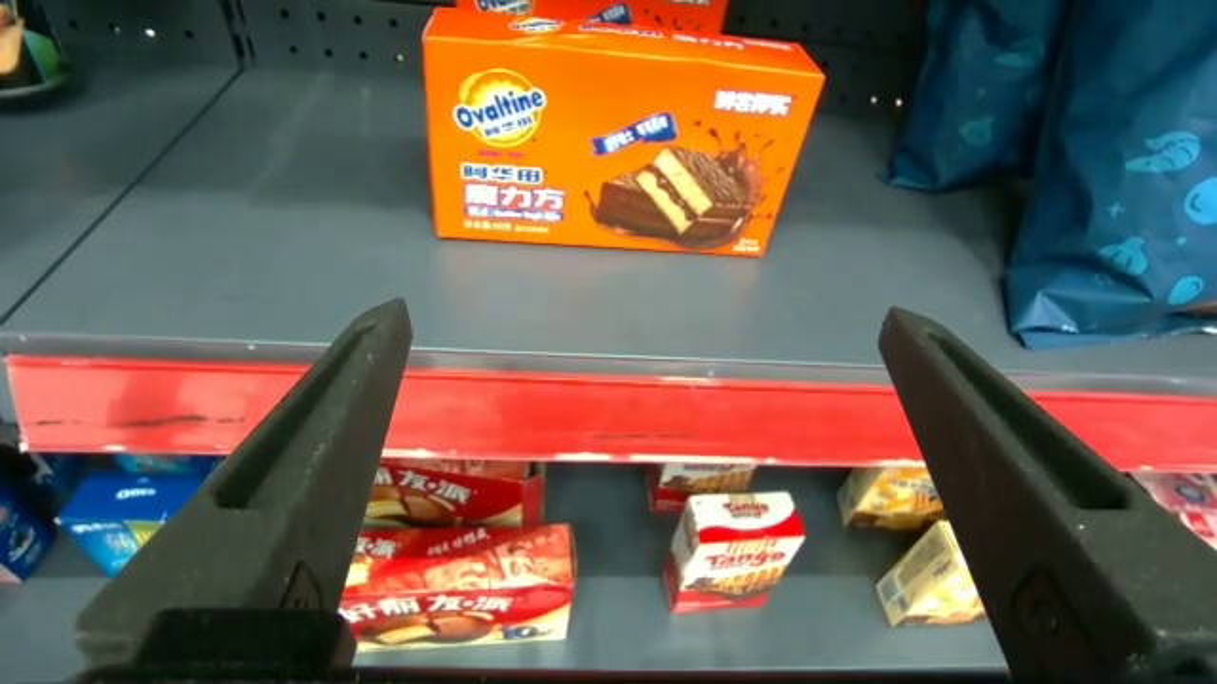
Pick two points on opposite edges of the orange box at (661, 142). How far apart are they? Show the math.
True size: about 17.4 cm
Endpoints: (428, 121), (797, 155)
Size in the image = sqrt((797 - 428)^2 + (155 - 121)^2) = 371 px
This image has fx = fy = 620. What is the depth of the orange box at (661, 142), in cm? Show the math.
Depth = focal length * true size / size in the image = 620 * 17.4 / 371 = 29.1 cm
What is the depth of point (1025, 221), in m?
0.342
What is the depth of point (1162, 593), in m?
0.065
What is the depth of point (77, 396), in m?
0.251
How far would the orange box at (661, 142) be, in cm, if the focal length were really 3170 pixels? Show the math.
Depth = focal length * true size / size in the image = 3170 * 17.4 / 371 = 148.7 cm
